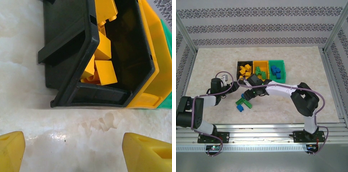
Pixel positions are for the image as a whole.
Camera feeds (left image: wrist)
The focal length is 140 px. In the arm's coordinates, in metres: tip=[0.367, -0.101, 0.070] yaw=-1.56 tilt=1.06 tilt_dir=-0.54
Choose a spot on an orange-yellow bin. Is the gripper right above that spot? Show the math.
Orange-yellow bin: pixel (166, 72)
Where the gripper would land: (32, 140)
Gap right in the image: about 0.219 m
Gap up in the image: about 0.123 m
Image right, in the arm's axes = (cos(yaw), sin(yaw)) = (cos(-1.56), sin(-1.56)) = (0.011, -1.000)
Image up, in the arm's axes = (-sin(yaw), cos(yaw)) = (1.000, 0.011)
Move = gap right * image right + gap up * image up = 0.219 * (0.011, -1.000) + 0.123 * (1.000, 0.011) = (0.125, -0.218) m
New position = tip + move = (0.367, -0.101) + (0.125, -0.218) = (0.492, -0.319) m
Distance to move = sqrt(0.125^2 + (-0.218)^2) = 0.251 m
Lined up (within 0.02 m)? 0.251 >= 0.02, so no
